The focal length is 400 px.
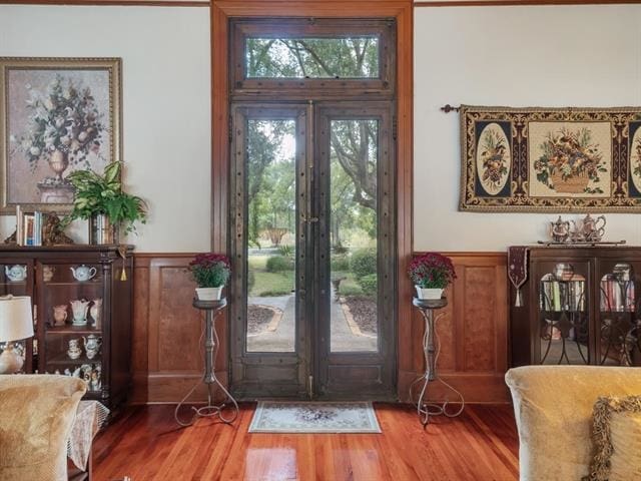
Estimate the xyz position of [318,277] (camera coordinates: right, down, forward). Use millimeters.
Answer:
(-12, 302, 3344)

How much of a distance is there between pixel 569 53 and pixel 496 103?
0.73m

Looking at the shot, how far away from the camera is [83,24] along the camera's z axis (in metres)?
3.30

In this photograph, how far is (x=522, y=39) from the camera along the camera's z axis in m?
3.32

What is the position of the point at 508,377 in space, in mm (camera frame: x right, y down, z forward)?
(760, 553, 1637)

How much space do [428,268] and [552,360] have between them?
115cm

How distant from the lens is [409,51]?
3295mm

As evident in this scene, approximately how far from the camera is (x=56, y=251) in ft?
9.46

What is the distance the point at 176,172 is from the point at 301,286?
4.53ft

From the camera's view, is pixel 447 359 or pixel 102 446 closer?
pixel 102 446

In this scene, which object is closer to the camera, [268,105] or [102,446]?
[102,446]

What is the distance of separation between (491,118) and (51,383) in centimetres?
338

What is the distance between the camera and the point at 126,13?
3.30m

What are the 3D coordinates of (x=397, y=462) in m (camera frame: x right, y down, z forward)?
(0.46, 1.33, 2.42)

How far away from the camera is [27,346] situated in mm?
2873

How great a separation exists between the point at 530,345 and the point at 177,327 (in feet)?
8.97

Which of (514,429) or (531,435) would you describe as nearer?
(531,435)

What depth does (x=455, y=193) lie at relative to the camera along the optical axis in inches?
131

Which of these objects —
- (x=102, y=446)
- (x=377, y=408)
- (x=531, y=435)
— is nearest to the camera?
(x=531, y=435)

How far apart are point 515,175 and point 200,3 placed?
2918 millimetres

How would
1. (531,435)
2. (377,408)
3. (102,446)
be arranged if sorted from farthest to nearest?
(377,408)
(102,446)
(531,435)

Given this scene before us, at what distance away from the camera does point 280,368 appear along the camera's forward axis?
3344mm

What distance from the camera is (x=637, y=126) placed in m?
3.30
